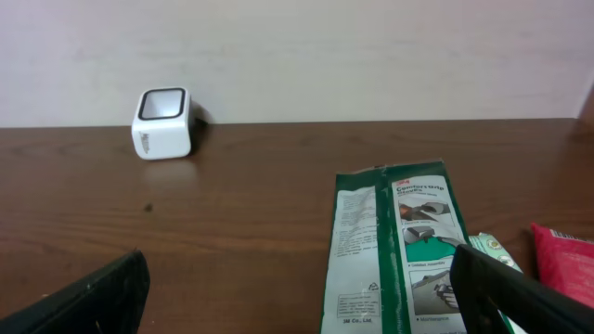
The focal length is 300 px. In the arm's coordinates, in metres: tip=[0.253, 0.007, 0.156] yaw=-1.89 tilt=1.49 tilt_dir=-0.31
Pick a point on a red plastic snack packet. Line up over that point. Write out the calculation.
Red plastic snack packet: pixel (563, 250)
Spot straight below the gripper: below the picture
Error right in the picture ~ 0.232 m
Error up in the picture ~ 0.132 m
Picture right, in the arm's axes = (cos(yaw), sin(yaw)) = (cos(-1.89), sin(-1.89)) = (-0.314, -0.949)
Picture up, in the arm's axes = (-sin(yaw), cos(yaw)) = (0.949, -0.314)
Move = error right * picture right + error up * picture up = 0.232 * (-0.314, -0.949) + 0.132 * (0.949, -0.314) = (0.052, -0.262) m
Target = tip + move = (0.253, 0.007) + (0.052, -0.262) = (0.305, -0.255) m
Length of the move = sqrt(0.052**2 + (-0.262)**2) = 0.267 m
Lined up to begin with (within 0.02 m)? 0.267 >= 0.02, so no
